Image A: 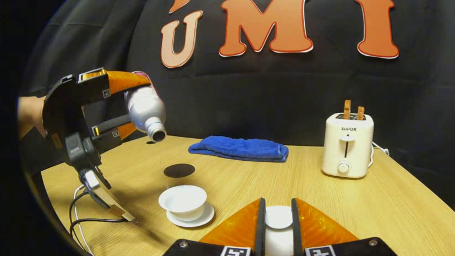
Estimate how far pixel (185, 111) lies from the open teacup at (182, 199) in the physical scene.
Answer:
25.6 in.
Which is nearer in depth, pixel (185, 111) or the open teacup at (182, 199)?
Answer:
The open teacup at (182, 199).
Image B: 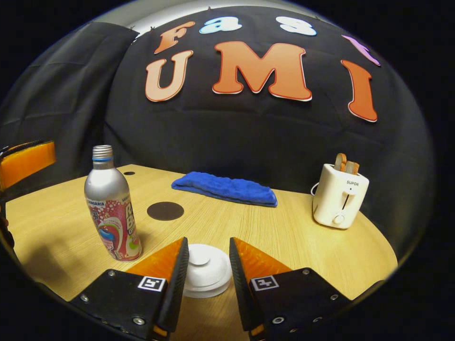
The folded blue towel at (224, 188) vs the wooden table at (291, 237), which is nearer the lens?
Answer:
The wooden table.
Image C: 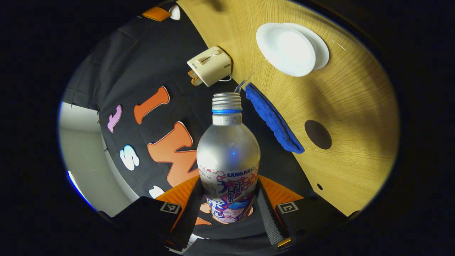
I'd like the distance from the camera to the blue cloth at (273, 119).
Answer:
14.1 in.
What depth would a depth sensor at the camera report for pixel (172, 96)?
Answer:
23.6 in.
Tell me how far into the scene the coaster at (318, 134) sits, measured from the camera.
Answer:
8.3 in.
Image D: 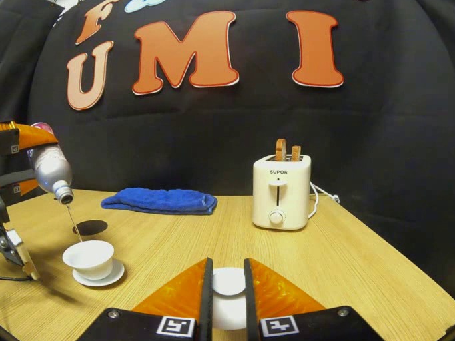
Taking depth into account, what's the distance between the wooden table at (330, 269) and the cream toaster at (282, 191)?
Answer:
7.9 in.
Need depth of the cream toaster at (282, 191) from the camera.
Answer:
16.3 in.
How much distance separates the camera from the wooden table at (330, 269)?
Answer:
10.6 in.
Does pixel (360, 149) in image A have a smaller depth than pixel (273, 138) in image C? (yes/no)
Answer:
Yes.
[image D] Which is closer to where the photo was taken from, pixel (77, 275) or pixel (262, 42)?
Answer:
Pixel (77, 275).
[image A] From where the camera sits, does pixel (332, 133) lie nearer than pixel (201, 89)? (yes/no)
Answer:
Yes.
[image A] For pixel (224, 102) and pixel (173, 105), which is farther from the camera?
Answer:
Pixel (173, 105).
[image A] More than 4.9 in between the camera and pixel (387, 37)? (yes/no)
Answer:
Yes.
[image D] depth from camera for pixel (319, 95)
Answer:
21.0 in.
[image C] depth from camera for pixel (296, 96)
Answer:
8.3 in.
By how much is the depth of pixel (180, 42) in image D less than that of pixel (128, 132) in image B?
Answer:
7.8 in.
